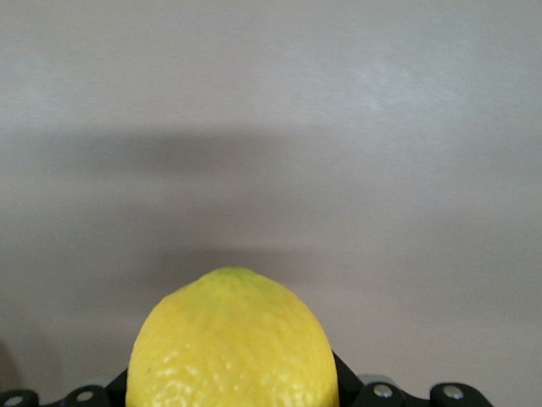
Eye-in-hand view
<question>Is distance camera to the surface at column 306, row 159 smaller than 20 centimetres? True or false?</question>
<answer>false</answer>
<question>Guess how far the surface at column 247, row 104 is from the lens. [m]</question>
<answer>That's 0.263 metres.</answer>
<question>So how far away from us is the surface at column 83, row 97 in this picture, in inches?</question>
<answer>It's about 10.5 inches away.</answer>
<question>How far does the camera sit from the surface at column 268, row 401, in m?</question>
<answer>Maybe 0.095 metres.</answer>
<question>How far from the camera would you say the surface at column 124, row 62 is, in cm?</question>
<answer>26.0 centimetres, roughly.</answer>
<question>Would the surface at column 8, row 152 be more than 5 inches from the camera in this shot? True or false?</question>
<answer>true</answer>
